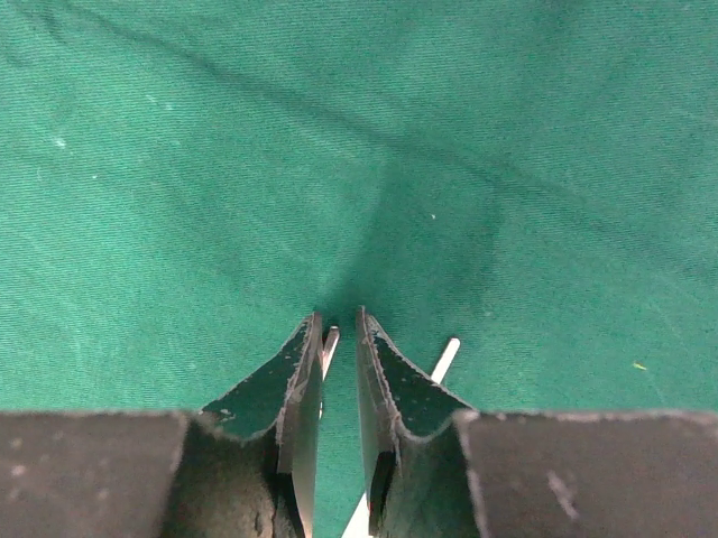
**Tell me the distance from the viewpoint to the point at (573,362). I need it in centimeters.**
~16.4 centimeters

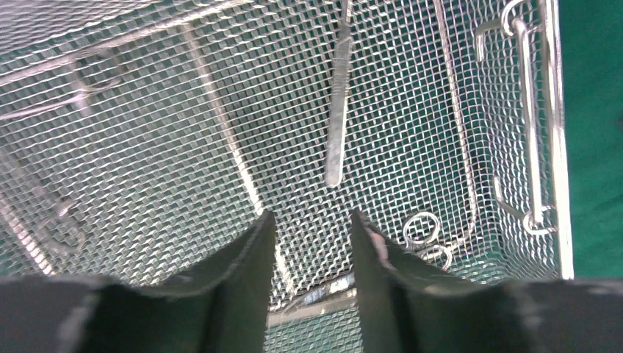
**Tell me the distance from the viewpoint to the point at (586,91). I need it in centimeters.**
~22.6 centimeters

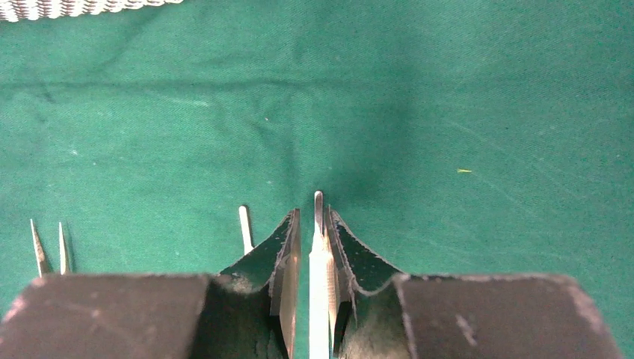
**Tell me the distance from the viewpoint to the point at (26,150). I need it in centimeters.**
~16.9 centimeters

